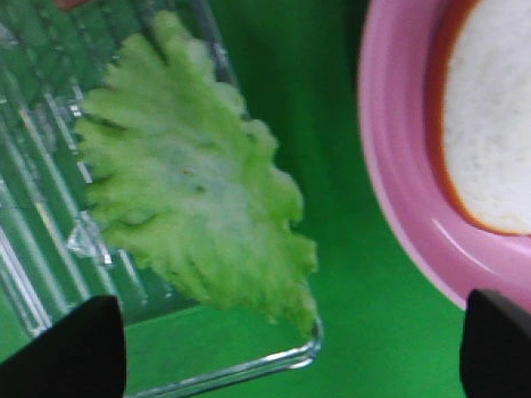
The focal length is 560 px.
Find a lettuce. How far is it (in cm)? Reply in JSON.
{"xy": [188, 192], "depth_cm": 20.9}
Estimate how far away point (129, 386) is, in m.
0.25
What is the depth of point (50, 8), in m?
0.20
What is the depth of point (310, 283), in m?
0.23
